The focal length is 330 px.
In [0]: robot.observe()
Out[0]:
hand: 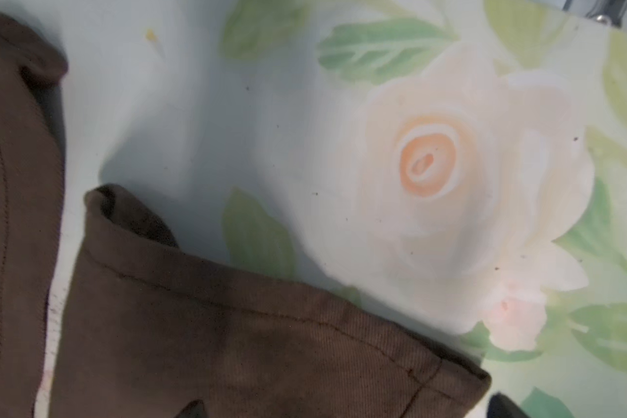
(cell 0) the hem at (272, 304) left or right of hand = left
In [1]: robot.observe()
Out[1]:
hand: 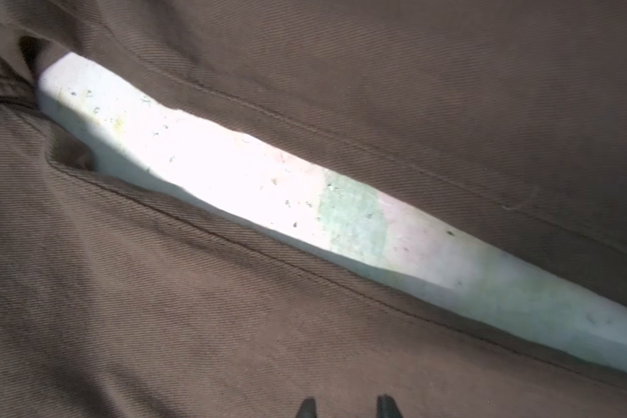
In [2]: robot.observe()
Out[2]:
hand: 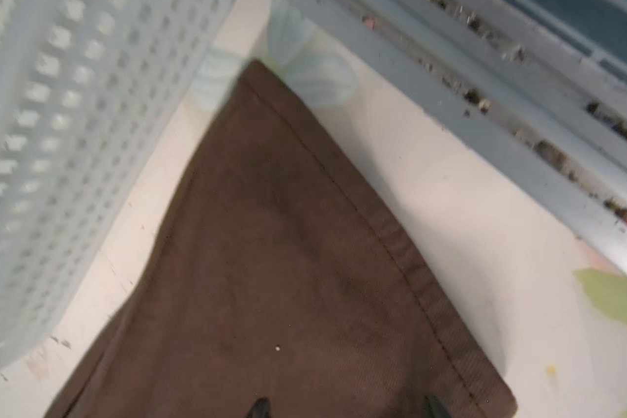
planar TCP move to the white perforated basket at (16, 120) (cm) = left by 12.0 and up by 6.3
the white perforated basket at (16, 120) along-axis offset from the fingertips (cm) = 6.6
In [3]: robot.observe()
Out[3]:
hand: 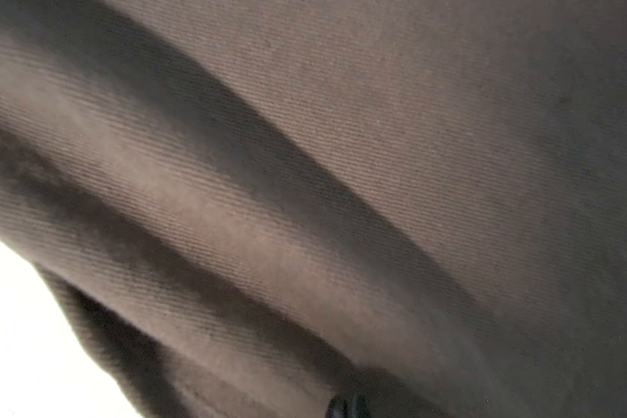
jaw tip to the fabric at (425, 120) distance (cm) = 8.5
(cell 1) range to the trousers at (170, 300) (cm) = 17.4
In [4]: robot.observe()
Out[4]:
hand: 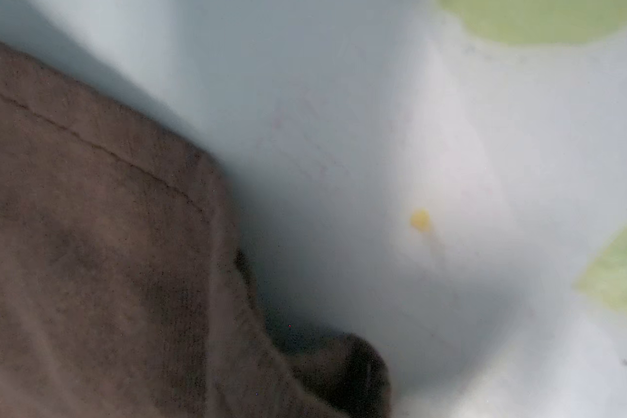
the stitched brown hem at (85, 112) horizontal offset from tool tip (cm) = left by 6.7
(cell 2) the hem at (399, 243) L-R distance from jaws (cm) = right by 3.3
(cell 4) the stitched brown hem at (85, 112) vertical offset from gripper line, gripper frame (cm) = up by 7.1
